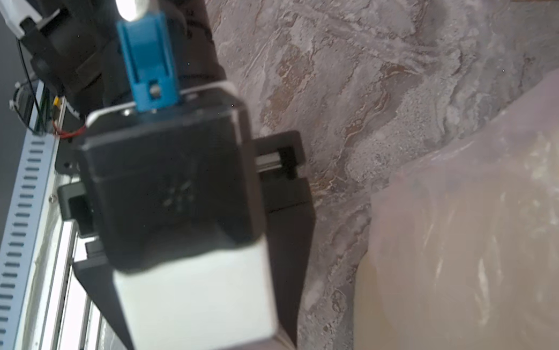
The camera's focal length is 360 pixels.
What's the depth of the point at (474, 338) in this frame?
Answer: 17.4cm
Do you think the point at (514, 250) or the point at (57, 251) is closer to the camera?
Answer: The point at (514, 250)
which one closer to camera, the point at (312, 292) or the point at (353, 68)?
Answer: The point at (312, 292)
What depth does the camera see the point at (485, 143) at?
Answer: 19.6cm
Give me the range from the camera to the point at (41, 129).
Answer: 40.4cm
